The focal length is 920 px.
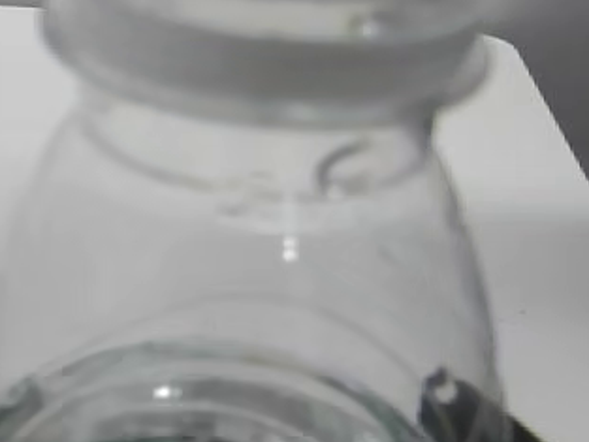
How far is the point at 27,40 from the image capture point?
1.735 feet

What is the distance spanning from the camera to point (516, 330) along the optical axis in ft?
0.986

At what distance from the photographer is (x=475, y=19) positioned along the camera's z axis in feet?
1.894

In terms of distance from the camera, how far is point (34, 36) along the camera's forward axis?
53.7cm

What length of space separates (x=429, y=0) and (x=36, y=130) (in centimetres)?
26.4

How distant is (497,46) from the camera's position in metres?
0.564

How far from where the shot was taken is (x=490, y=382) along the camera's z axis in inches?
11.37

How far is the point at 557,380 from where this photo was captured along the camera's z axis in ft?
0.917

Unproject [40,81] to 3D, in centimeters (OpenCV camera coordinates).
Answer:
(-13.2, -7.3, 47.1)

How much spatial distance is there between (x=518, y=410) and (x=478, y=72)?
0.942ft

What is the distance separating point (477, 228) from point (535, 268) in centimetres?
3.2

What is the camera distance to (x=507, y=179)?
0.401 m

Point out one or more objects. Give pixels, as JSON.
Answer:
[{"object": "bottle", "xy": [221, 397]}]

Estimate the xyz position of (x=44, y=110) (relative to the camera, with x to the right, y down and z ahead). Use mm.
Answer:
(-121, -54, 438)
